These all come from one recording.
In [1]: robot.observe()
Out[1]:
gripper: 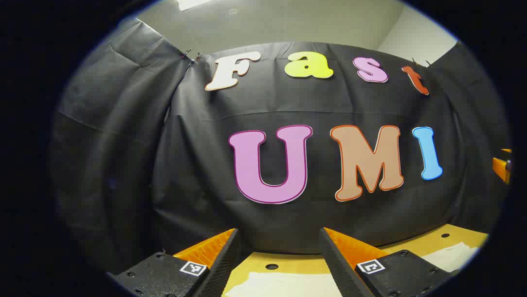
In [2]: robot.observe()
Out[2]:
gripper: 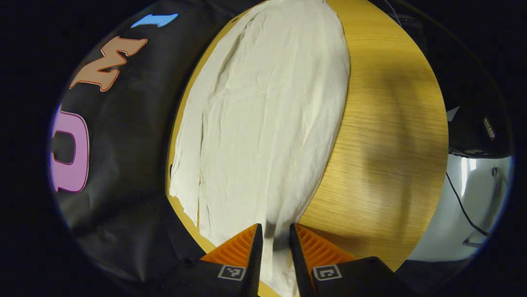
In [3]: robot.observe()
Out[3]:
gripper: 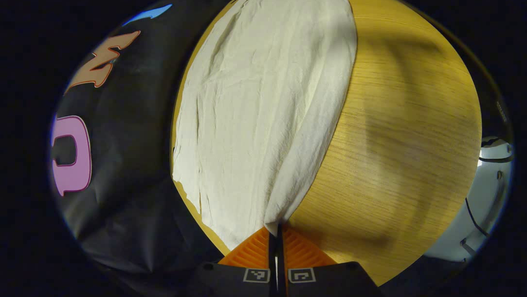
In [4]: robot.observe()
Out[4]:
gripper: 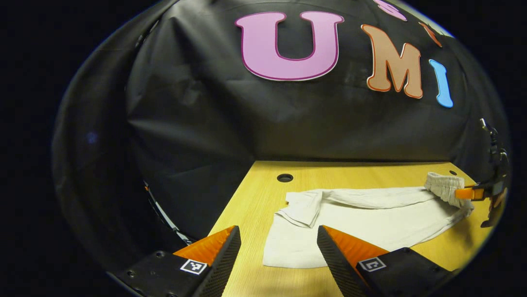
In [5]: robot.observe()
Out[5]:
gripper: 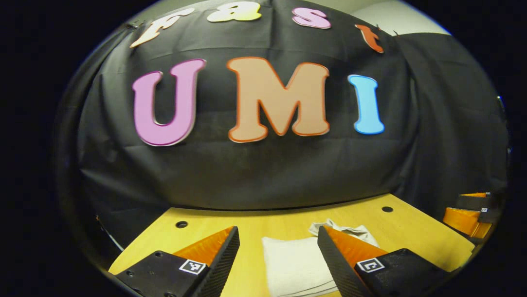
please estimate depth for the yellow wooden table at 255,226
0.487 meters
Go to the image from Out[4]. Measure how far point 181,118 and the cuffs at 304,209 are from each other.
0.481 meters
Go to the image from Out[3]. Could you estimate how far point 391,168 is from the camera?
0.063 meters
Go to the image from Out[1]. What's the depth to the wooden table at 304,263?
0.475 meters
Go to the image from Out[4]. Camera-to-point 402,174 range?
0.418 meters
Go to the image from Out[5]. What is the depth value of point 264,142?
0.493 meters
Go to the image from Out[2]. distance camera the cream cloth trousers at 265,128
0.165 meters
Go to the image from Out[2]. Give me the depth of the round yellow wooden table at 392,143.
0.078 meters
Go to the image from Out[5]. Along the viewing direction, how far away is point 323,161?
0.527 meters
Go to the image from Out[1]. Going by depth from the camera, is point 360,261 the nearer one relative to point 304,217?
Yes
